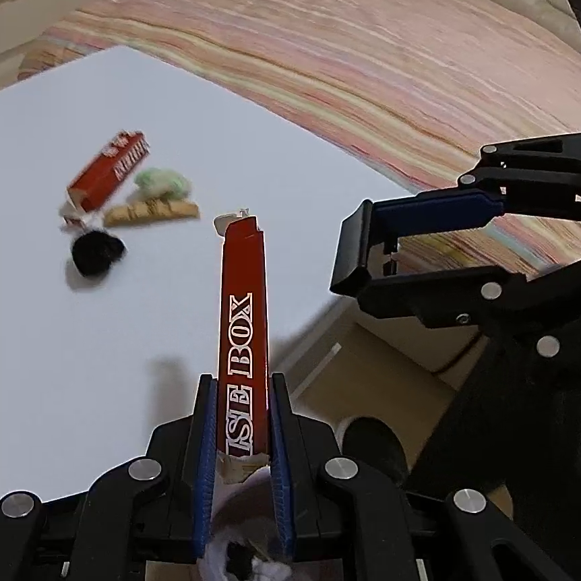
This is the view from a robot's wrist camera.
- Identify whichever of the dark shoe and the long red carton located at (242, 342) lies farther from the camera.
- the dark shoe
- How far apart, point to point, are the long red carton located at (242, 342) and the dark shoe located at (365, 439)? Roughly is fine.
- 58 cm
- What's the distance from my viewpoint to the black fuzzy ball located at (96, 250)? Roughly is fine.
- 21 cm
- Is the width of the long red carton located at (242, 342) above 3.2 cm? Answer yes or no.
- no
